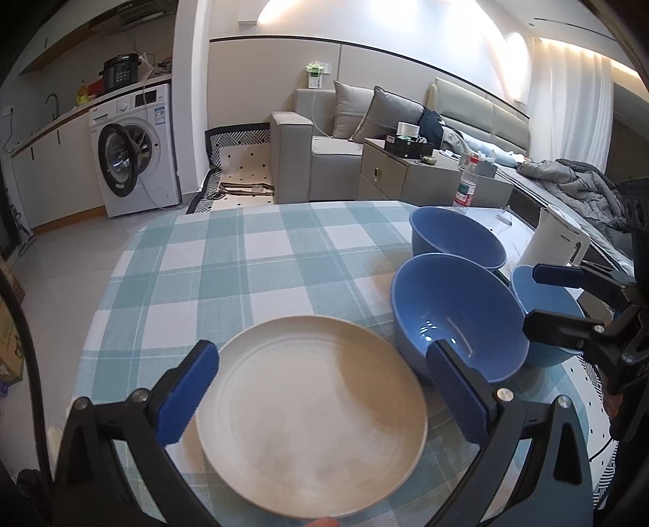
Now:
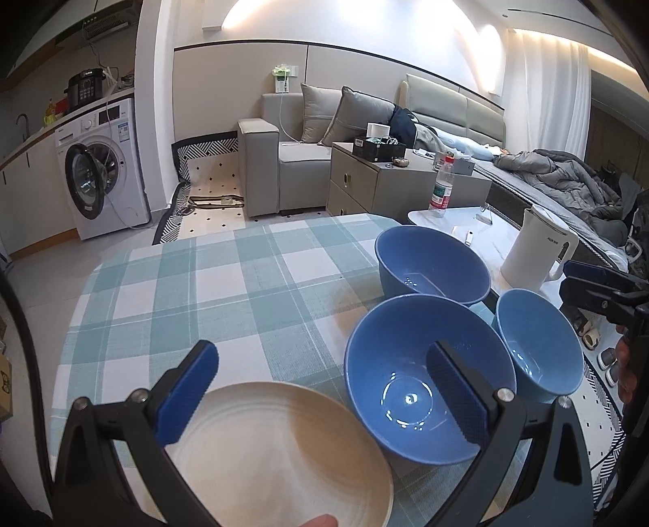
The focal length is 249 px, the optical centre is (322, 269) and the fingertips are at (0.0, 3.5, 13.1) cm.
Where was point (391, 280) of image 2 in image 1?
[423, 246]
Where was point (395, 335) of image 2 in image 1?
[427, 287]
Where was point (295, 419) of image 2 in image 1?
[340, 354]
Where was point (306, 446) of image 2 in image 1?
[350, 379]
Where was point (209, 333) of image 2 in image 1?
[258, 283]
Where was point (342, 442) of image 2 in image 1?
[383, 376]
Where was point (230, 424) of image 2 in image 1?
[278, 355]
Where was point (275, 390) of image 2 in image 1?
[323, 325]
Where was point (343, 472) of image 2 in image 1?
[383, 404]
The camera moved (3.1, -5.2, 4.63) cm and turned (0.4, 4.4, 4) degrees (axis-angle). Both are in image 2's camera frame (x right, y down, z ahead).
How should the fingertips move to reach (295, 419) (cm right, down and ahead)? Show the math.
Same point in image 1: (340, 354)
Lens distortion: too large to triangulate
Estimated depth ≈ 20.7 cm
Right of the camera ≈ -2.6 cm
Down from the camera ≈ 14.5 cm
From the fingertips = (right, down, depth) - fingertips = (-2.6, 14.5, 20.7) - (0.0, 3.5, 13.1) = (-2.6, 11.0, 7.6) cm
If I closed now, would that point be between the fingertips? no
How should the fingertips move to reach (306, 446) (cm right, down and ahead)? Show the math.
Same point in image 1: (350, 379)
Lens distortion: too large to triangulate
Estimated depth ≈ 19.0 cm
Right of the camera ≈ -1.5 cm
Down from the camera ≈ 16.6 cm
From the fingertips = (right, down, depth) - fingertips = (-1.5, 16.6, 19.0) - (0.0, 3.5, 13.1) = (-1.5, 13.1, 5.9) cm
If I closed now, would that point be between the fingertips? no
